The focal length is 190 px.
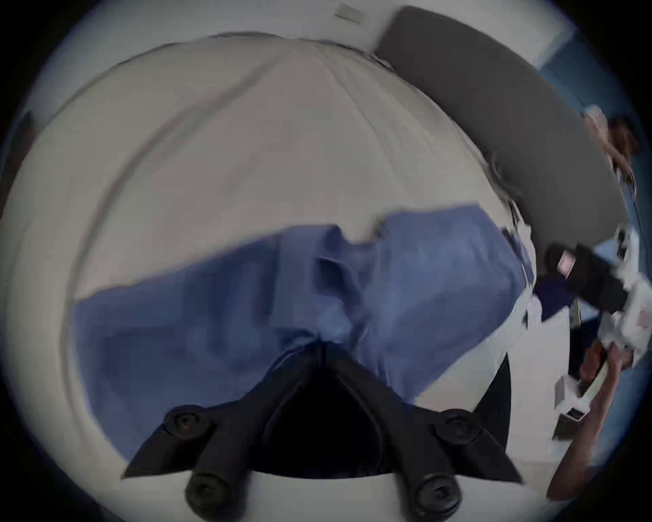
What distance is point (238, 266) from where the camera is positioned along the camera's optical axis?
0.129 m

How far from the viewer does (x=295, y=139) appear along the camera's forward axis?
191mm

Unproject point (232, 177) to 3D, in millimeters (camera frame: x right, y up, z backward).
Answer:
(-84, 76, -150)

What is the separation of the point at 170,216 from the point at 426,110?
2.393ft

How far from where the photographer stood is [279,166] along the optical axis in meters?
0.170

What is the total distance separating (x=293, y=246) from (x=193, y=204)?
0.305 ft

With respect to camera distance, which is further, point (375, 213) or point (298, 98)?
point (298, 98)

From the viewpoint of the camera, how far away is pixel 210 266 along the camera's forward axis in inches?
4.77

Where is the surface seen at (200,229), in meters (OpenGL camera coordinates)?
(-0.095, 0.024, -0.126)

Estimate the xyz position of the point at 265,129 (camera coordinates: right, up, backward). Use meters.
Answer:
(-0.071, 0.152, -0.183)

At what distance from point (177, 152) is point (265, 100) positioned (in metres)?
0.154

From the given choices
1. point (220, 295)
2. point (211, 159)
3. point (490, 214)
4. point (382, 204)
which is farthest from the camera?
point (490, 214)

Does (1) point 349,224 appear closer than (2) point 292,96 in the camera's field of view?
Yes

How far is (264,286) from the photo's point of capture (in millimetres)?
129

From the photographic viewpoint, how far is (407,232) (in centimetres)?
19.3

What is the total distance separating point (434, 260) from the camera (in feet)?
0.666

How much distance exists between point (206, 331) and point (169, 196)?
0.383ft

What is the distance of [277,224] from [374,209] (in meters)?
0.101

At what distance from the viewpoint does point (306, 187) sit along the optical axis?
0.563ft

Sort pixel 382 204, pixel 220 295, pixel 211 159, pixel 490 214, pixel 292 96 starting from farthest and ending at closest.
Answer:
pixel 490 214 > pixel 292 96 > pixel 382 204 > pixel 211 159 > pixel 220 295

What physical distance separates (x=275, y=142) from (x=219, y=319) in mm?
182

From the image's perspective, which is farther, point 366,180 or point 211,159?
point 366,180

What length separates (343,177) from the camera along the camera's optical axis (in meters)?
0.192
